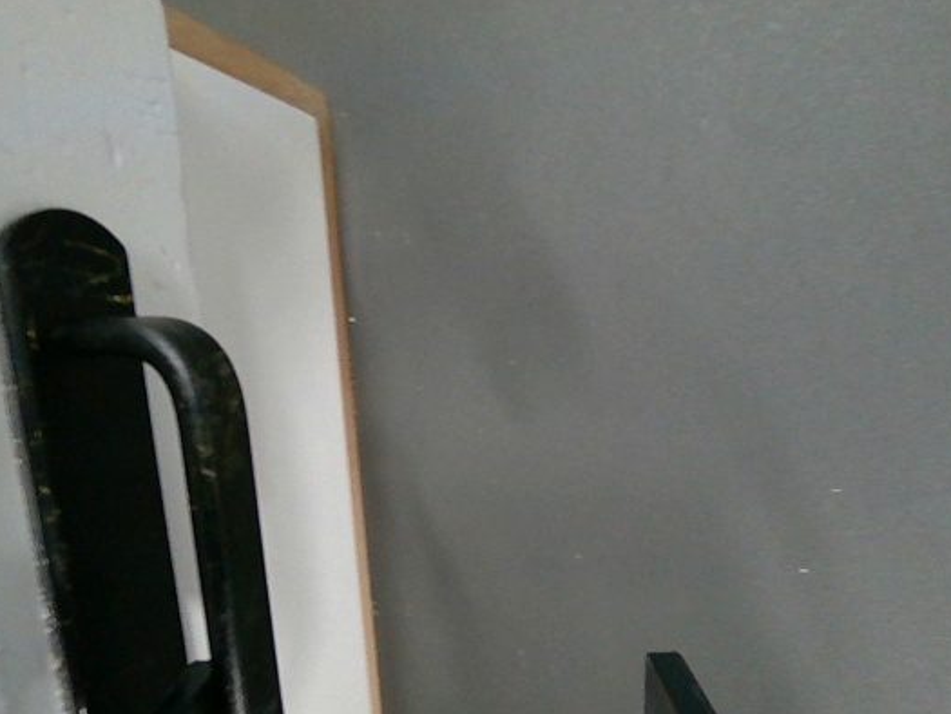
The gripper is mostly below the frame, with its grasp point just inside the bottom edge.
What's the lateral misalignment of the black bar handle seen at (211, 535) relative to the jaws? Left 0.039 meters.
